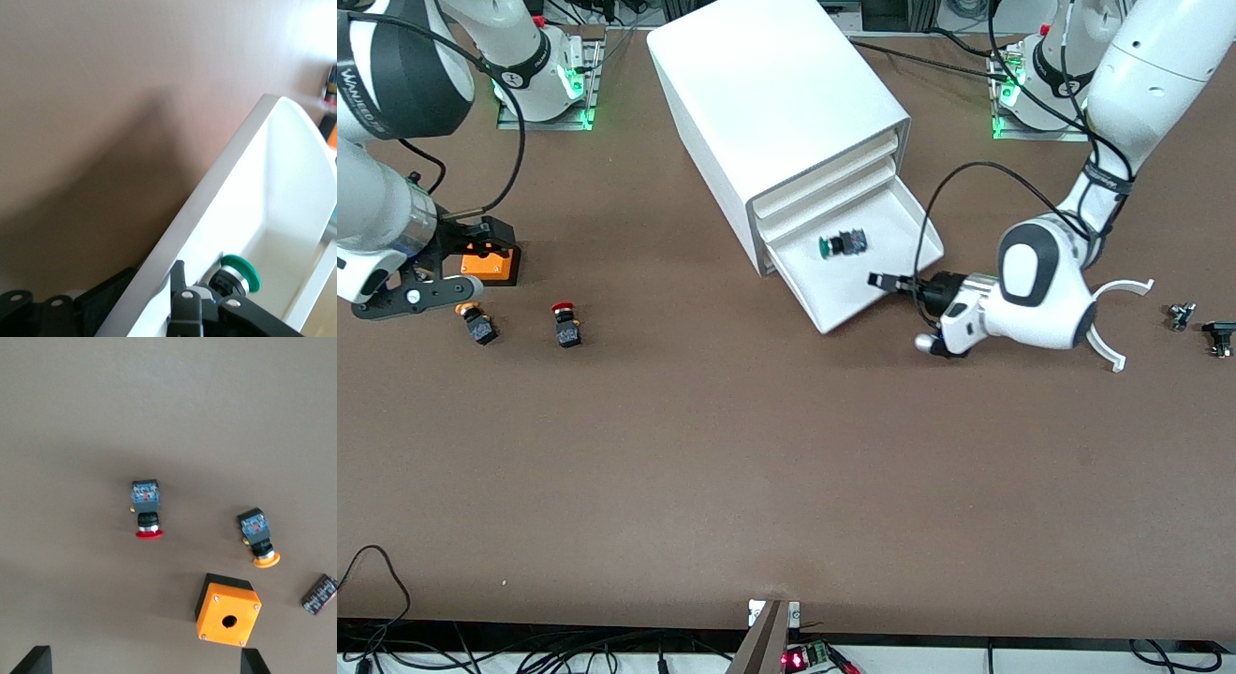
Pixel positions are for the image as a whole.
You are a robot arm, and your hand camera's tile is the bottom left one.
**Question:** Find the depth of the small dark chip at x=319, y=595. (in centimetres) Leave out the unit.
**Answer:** 49.6

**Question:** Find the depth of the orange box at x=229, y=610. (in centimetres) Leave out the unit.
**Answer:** 45.3

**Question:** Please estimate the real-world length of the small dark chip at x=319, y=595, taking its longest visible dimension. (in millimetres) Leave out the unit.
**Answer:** 64

